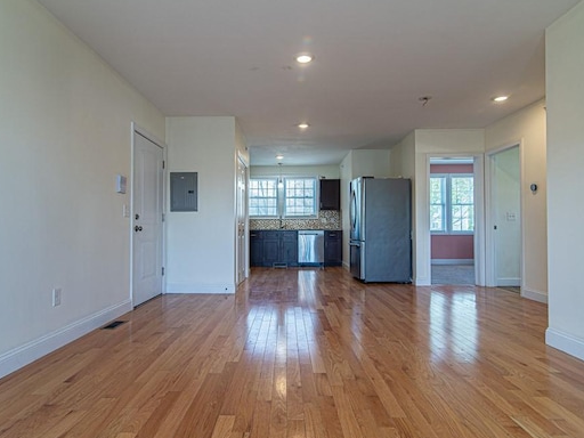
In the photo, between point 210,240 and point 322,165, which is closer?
point 210,240

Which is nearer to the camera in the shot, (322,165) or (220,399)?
(220,399)

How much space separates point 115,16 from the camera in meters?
2.53

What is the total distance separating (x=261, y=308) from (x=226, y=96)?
2354 mm

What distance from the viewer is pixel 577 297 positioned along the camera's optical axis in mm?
2508

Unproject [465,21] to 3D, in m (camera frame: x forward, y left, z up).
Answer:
(2.65, -1.22, 1.39)

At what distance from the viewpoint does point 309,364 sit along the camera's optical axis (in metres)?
2.31

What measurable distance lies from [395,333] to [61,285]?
2.56 metres

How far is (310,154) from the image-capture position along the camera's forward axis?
7604mm

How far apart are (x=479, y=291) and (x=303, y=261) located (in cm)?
391

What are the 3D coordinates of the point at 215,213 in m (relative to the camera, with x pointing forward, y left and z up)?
(4.87, 1.02, 0.07)

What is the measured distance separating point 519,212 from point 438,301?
215cm

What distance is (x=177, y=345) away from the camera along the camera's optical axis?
269 cm

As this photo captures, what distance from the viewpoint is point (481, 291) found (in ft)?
16.8

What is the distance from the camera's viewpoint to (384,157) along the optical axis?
720 cm

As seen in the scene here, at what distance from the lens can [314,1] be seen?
2.39 metres

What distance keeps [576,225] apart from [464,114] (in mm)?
2788

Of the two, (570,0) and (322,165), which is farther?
(322,165)

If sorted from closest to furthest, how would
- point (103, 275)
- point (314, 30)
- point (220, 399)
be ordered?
point (220, 399), point (314, 30), point (103, 275)

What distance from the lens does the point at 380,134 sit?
19.5ft

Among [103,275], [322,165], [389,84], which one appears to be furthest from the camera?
[322,165]

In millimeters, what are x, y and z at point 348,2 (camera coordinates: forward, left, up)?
(2409, -360, 1385)

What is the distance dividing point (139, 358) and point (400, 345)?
1822 mm
